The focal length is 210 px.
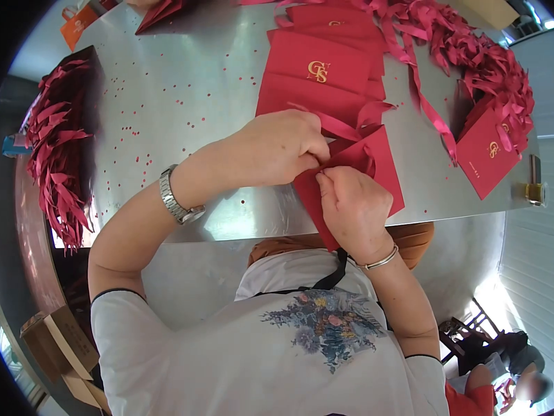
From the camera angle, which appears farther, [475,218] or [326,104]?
[475,218]

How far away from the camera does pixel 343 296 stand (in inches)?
11.99

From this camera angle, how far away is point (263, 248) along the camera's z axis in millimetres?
459

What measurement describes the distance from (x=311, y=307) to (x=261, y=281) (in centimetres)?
13.9

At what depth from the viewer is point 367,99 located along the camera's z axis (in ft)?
0.80

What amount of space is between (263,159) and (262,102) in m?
0.13

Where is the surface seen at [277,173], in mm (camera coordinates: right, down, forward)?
(0, -31, 191)

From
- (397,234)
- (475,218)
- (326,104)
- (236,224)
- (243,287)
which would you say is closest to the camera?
(326,104)

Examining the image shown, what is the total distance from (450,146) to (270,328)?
1.306 ft

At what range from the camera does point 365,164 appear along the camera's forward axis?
258mm

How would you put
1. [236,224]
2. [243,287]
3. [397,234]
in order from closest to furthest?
1. [236,224]
2. [243,287]
3. [397,234]

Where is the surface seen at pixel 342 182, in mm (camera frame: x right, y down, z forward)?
(67, -27, 209)

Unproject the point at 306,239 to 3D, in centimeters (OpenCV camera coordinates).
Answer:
(6.2, 6.7, 44.0)

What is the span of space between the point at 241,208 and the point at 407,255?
0.43m

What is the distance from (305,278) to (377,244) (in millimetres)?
164

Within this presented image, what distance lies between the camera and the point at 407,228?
0.46 meters

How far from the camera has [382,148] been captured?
23.8cm

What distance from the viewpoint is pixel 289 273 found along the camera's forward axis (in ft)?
1.19

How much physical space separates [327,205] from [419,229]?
1.317 ft

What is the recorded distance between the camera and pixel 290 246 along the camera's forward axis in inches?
17.48

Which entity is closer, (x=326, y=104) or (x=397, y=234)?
(x=326, y=104)

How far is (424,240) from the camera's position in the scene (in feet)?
1.56
